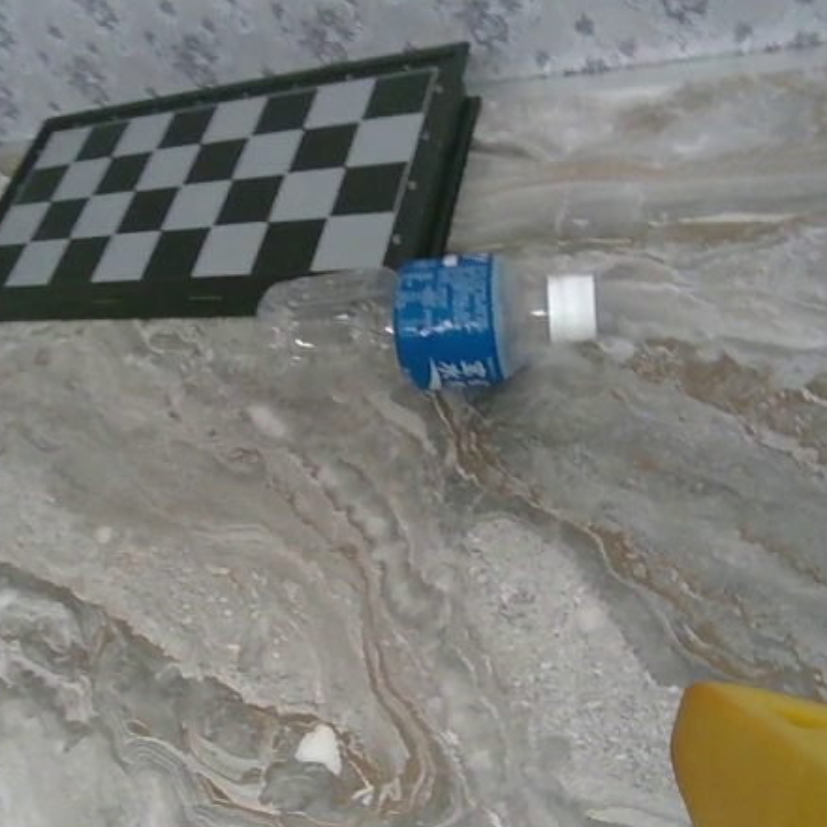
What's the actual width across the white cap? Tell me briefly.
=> Around 2.0 centimetres across.
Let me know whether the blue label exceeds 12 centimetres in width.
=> no
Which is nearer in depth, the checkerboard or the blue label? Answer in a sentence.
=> The nearer one is the blue label.
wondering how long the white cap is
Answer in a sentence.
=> That's around 3.0 centimetres.
